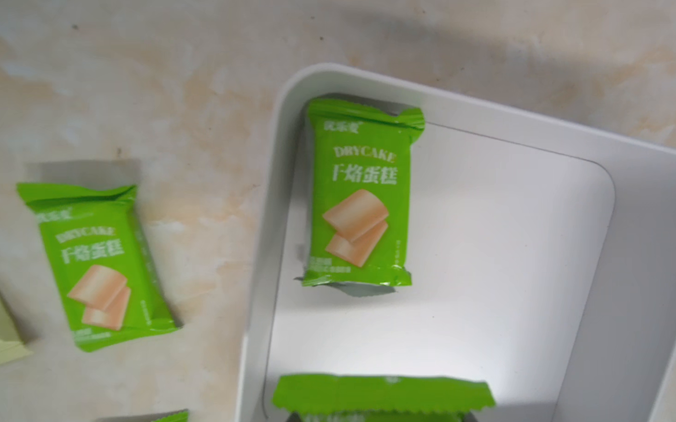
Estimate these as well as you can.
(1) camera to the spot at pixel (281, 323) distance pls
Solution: about 17.4 cm
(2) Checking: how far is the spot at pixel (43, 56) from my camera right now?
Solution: about 16.7 cm
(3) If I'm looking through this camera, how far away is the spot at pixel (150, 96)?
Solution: about 16.6 cm
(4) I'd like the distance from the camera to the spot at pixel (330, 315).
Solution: about 17.2 cm
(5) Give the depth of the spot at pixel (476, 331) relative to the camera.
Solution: about 16.9 cm
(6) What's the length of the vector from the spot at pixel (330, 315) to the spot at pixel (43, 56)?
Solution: about 18.2 cm
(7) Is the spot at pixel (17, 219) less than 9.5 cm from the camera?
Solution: no
